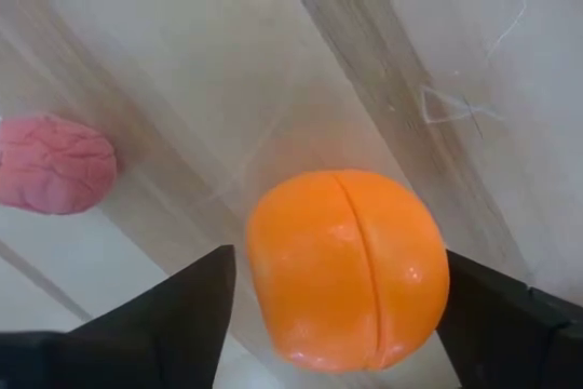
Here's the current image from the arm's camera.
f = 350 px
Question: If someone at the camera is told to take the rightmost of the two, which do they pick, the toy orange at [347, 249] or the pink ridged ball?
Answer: The toy orange

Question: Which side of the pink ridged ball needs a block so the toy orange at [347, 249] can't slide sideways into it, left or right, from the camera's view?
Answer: Right

